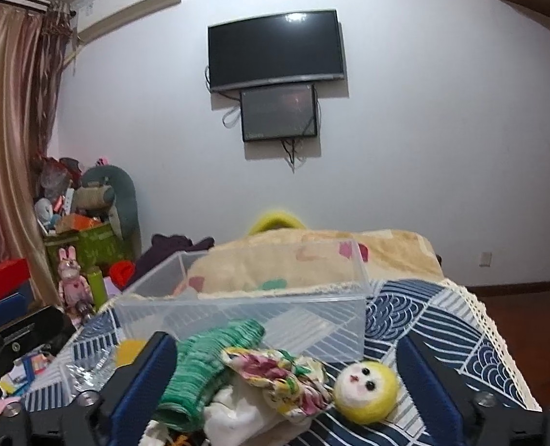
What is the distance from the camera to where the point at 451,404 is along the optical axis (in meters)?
0.060

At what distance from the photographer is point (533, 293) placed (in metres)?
1.498

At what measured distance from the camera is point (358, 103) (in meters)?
1.495

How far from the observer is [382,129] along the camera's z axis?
1503 mm

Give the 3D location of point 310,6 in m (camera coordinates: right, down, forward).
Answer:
(0.189, -1.286, 1.411)

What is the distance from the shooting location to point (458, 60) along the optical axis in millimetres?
1326

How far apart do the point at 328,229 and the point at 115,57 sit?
186.2 centimetres

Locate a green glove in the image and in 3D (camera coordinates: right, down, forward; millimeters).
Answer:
[206,364], at (-50, 100, 194)

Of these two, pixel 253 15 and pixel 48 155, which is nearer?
pixel 253 15

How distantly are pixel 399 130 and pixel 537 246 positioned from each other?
125.3 centimetres

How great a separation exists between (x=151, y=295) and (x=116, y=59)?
203.9 centimetres

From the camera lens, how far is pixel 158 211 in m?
1.803

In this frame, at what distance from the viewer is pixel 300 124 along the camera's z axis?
1.498 m

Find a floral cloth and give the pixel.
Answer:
(283, 374)

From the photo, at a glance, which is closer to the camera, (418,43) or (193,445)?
(193,445)

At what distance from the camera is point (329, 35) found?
1378mm

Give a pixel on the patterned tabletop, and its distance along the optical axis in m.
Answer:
(414, 432), 0.155 m

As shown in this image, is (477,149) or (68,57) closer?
(477,149)

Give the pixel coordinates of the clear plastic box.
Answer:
[313, 325]

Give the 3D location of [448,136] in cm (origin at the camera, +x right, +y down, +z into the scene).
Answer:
(96.1, -51.7, 143.9)

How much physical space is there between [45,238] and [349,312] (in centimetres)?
187.1
